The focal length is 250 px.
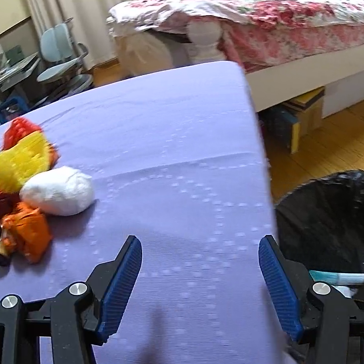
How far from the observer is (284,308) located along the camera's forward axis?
7.4 centimetres

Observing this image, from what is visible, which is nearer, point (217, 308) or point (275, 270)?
point (275, 270)

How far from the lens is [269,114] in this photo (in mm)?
1022

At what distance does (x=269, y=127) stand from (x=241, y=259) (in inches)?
40.96

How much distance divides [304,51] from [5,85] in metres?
2.19

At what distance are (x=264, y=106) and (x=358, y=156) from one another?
507 mm

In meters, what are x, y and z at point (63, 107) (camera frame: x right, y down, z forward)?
(-0.226, -0.140, 0.415)

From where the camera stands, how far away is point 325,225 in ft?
1.05

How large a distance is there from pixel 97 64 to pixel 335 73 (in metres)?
2.60

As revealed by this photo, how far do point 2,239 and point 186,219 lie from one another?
0.548 ft

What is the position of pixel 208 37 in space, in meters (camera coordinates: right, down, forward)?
(0.065, -0.387, 0.580)

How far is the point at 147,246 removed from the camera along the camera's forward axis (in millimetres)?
164

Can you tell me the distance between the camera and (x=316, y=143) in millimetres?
1008

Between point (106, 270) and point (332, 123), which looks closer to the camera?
point (106, 270)

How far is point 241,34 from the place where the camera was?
0.61m

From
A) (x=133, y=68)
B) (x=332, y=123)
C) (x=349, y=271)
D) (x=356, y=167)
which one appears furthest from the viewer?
(x=133, y=68)

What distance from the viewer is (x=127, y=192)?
0.677 feet

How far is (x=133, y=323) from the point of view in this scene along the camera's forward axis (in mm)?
127

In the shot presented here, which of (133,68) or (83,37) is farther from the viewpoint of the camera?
(83,37)

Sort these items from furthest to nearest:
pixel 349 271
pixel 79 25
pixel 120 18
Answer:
pixel 79 25 → pixel 120 18 → pixel 349 271

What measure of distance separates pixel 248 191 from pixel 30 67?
240.8 cm

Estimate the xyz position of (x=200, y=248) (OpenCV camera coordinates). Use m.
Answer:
(0.012, 0.042, 0.152)

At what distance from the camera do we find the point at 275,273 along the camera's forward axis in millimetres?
87
